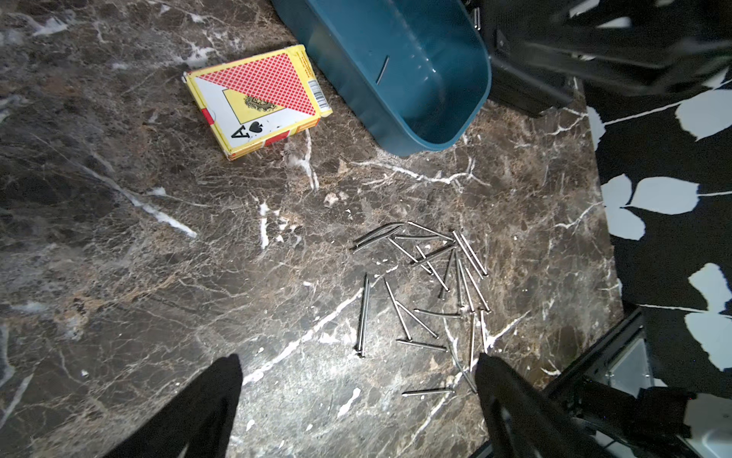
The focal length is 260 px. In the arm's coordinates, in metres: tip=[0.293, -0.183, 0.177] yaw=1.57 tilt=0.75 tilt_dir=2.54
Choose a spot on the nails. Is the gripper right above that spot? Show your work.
Nails: pixel (431, 268)
Spot straight below the gripper: (277, 303)
Error right in the image ≈ 0.182 m
Error up in the image ≈ 0.025 m
Image right, in the arm's axes = (cos(yaw), sin(yaw)) = (cos(1.57), sin(1.57)) = (0.001, 1.000)
Image up, in the arm's axes = (-sin(yaw), cos(yaw)) = (-1.000, 0.001)
Move = error right × image right + error up × image up = 0.182 × (0.001, 1.000) + 0.025 × (-1.000, 0.001) = (-0.025, 0.182) m
Target = tip + move = (0.293, -0.183) + (-0.025, 0.182) = (0.268, -0.001) m
Distance to move = √((-0.025)² + 0.182²) = 0.184 m
Lined up (within 0.02 m)? 0.184 ≥ 0.02, so no
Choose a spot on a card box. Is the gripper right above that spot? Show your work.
Card box: pixel (257, 99)
Spot straight below the gripper: (277, 303)
Error right in the image ≈ -0.027 m
Error up in the image ≈ 0.166 m
Image right, in the arm's axes = (cos(yaw), sin(yaw)) = (cos(1.57), sin(1.57)) = (0.001, 1.000)
Image up, in the arm's axes = (-sin(yaw), cos(yaw)) = (-1.000, 0.001)
Move = error right × image right + error up × image up = -0.027 × (0.001, 1.000) + 0.166 × (-1.000, 0.001) = (-0.166, -0.027) m
Target = tip + move = (0.293, -0.183) + (-0.166, -0.027) = (0.127, -0.210) m
Distance to move = √((-0.166)² + (-0.027)²) = 0.168 m
Lined up (within 0.02 m)? 0.168 ≥ 0.02, so no
